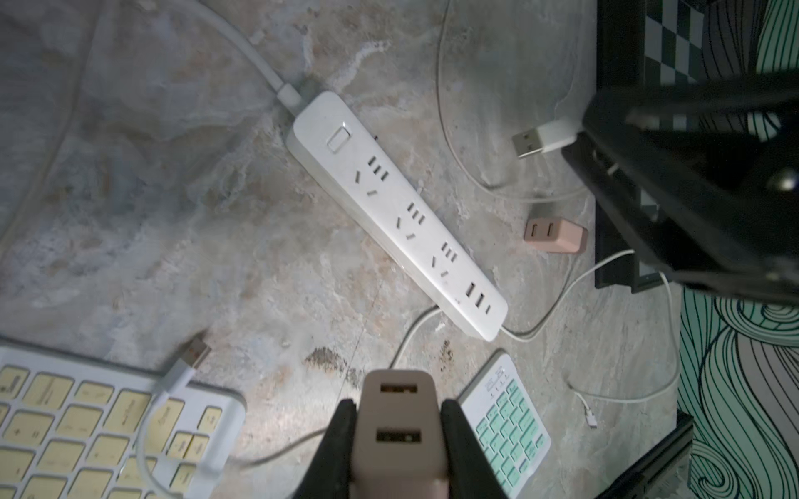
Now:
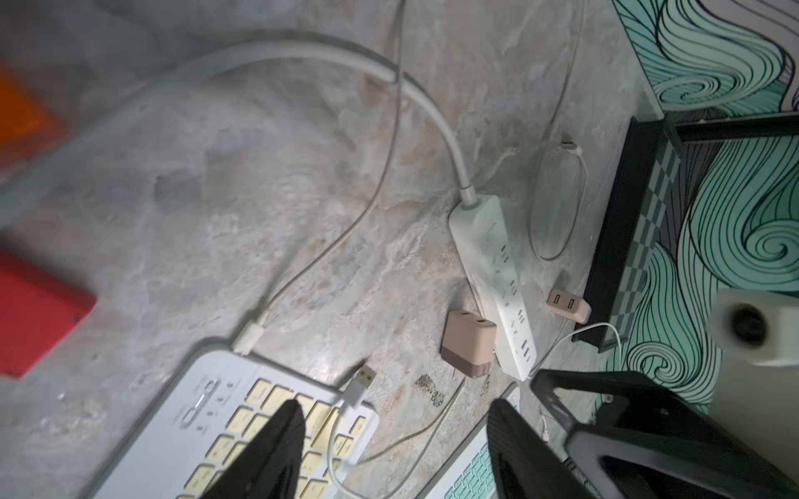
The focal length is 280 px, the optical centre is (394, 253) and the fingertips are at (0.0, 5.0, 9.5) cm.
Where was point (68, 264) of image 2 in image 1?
out of view
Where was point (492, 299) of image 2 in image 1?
[380, 231]
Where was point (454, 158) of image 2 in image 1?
[249, 57]
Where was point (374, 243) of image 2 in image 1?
[162, 184]
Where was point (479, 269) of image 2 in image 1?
[342, 194]
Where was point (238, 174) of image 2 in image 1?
out of view
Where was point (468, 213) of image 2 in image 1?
[293, 123]
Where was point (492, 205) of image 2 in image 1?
[327, 103]
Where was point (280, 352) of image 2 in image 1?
[44, 332]
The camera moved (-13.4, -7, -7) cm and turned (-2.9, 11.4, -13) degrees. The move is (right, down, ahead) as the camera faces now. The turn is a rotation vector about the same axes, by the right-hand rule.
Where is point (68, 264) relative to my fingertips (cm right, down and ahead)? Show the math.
In image 1: out of view, so can't triangulate
Depth ≈ 11.2 cm
Right of the camera = (x - centre x) · depth / focal length = (68 - 394) · 11.2 / 280 = -13.0 cm
Down from the camera = (y - centre y) · depth / focal length = (264 - 253) · 11.2 / 280 = 0.4 cm
Offset = (right, down, depth) - fingertips = (-13.0, 0.4, 11.2) - (0.0, 5.0, 9.5) = (-13.0, -4.6, 1.7) cm
Between the fingers? no
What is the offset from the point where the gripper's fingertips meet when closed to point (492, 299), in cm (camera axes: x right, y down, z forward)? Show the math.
In image 1: (380, 231)
Lens distortion: small
Without the rotation = (380, 231) rotated by (2.9, -11.4, 13) degrees = (330, 207)
Parallax in x = 330 - 492 = -162 px
Pixels from centre = 330 - 394 = -64 px
Depth = (focal length · move right - pixels from centre · move ahead) / parallax = (280 · (-13.4) - (-64) · (-7)) / (-162) = (-3752 - 448) / (-162) = -4200 / (-162) = 25.9 cm
Right of the camera ≈ 9.1 cm
Down from the camera ≈ 3.9 cm
Offset = (right, down, depth) - fingertips = (9.1, 3.9, 25.9) - (0.0, 5.0, 9.5) = (9.1, -1.1, 16.4) cm
Between the fingers? no
